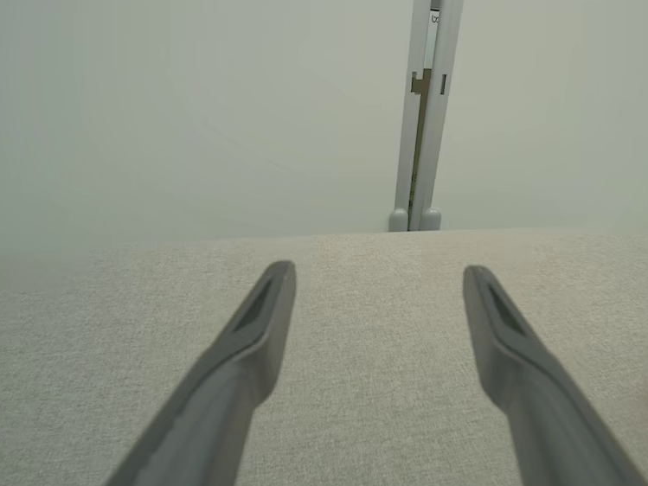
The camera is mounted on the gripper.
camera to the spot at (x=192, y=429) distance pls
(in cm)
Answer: 6.5
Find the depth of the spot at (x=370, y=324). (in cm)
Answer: 30.8
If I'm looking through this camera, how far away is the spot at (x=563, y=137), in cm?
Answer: 81.8
